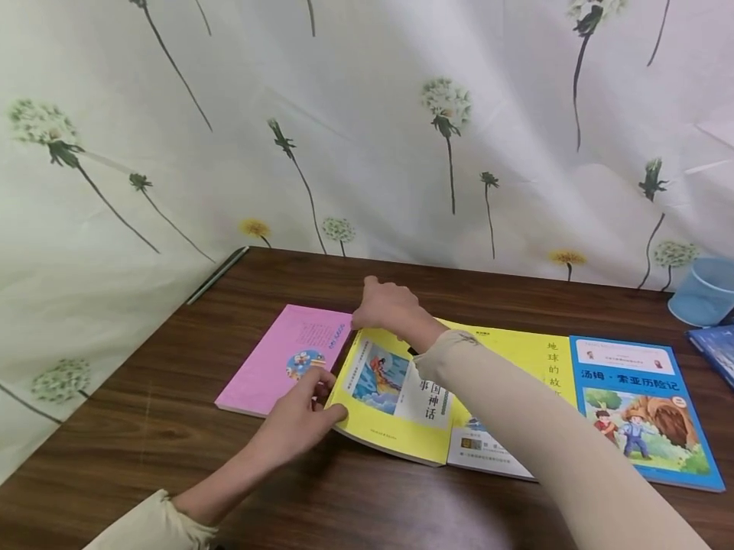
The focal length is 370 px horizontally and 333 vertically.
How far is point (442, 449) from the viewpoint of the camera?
444 mm

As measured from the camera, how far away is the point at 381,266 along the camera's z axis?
767mm

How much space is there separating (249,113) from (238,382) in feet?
1.459

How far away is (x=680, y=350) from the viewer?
0.508m

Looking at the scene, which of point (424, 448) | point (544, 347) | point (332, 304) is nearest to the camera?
point (424, 448)

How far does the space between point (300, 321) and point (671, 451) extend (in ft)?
1.838

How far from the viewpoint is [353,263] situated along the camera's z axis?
0.773 meters

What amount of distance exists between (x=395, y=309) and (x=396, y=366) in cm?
13.9

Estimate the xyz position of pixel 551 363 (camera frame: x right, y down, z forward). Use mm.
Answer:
(277, 150, 517)

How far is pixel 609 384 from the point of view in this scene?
47.6 centimetres

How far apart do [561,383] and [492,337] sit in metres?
0.126

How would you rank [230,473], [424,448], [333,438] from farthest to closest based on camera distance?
1. [333,438]
2. [424,448]
3. [230,473]

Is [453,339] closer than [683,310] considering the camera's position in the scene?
Yes

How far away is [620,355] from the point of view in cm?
51.0

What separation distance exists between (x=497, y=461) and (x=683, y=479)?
217mm

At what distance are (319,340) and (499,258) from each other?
36.4 centimetres

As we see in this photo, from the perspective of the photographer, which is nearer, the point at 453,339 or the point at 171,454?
the point at 453,339

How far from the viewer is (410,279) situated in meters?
0.720

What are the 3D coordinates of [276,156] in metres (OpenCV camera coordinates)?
(-0.147, -0.218, 0.642)

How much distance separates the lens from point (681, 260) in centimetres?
55.7

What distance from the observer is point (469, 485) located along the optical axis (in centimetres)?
42.0

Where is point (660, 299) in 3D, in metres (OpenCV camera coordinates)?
(0.539, 0.051, 0.601)

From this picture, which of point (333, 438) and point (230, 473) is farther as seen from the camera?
point (333, 438)
